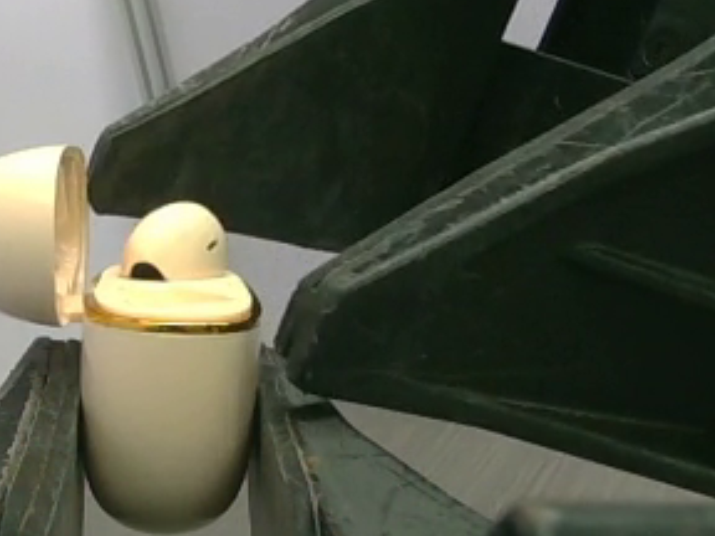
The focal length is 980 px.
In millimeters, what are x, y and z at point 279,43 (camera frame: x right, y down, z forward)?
(-14, -38, 166)

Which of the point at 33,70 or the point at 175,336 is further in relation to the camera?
the point at 33,70

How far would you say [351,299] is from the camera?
10.9 centimetres

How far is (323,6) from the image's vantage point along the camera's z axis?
17.4cm

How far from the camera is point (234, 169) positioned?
0.554 feet

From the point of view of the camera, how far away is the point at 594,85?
0.189 metres

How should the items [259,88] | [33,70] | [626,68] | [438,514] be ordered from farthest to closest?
[33,70] > [626,68] > [259,88] > [438,514]

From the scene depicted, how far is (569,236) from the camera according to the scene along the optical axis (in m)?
0.120

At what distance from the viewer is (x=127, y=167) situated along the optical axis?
0.156 metres

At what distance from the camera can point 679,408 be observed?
5.61 inches

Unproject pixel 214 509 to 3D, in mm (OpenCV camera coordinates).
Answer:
(-17, 29, 118)

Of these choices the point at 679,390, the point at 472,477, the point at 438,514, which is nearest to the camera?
the point at 438,514

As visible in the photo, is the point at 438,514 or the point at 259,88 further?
the point at 259,88

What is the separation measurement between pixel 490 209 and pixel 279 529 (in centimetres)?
4.4

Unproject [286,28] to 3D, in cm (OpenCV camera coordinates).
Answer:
(-1.3, -4.2, 17.0)

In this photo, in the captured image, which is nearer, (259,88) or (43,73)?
(259,88)

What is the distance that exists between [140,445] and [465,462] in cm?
72.1

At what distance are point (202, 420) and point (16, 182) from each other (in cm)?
3.6

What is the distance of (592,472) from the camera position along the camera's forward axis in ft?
2.513

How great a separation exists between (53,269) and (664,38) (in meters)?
0.118

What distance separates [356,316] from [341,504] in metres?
0.028

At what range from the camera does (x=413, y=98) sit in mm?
187

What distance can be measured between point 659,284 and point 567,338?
0.044 feet
